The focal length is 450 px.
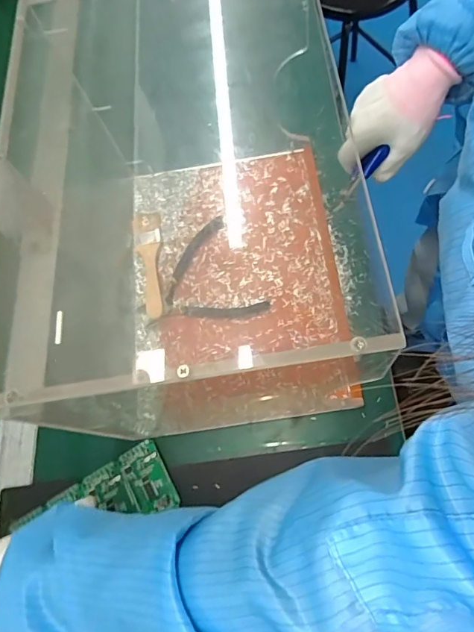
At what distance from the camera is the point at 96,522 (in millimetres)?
334

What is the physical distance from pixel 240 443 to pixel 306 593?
10.69 inches

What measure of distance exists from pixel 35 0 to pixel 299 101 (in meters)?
0.305

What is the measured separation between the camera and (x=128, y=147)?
2.727 feet

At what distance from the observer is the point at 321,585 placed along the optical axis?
0.205m

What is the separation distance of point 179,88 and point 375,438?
0.674 metres

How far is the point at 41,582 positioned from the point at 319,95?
56.4 cm

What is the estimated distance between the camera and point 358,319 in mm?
503

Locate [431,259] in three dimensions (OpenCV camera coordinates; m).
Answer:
(0.354, -0.104, 0.773)

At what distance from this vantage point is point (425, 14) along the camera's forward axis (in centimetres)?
33.6

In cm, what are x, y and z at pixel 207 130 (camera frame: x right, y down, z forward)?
(-5.8, -37.6, 87.9)

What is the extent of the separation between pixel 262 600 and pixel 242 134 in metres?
0.506

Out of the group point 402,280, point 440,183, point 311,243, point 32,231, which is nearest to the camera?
point 440,183

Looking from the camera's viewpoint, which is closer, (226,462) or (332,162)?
(226,462)

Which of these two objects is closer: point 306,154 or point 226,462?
point 226,462

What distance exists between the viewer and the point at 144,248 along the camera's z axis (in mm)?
560

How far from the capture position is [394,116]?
37.1 centimetres

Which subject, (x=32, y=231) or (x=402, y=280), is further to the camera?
(x=402, y=280)

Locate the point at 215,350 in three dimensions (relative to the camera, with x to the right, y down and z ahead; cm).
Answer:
(-2.2, 3.7, 51.5)

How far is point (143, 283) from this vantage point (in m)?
0.559

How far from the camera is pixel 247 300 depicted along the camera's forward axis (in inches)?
20.78

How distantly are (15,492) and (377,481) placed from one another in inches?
17.26

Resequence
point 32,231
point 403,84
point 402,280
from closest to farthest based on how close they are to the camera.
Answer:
point 403,84
point 32,231
point 402,280
